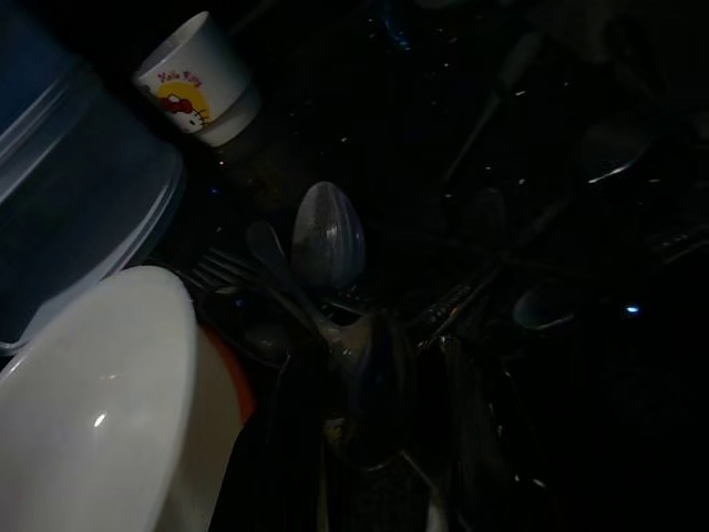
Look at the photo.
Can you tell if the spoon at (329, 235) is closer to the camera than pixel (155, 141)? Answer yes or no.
Yes
